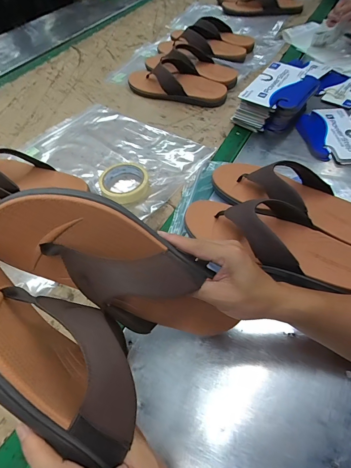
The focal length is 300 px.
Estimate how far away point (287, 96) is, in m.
0.644
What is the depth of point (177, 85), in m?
0.764
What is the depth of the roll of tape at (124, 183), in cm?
58.6
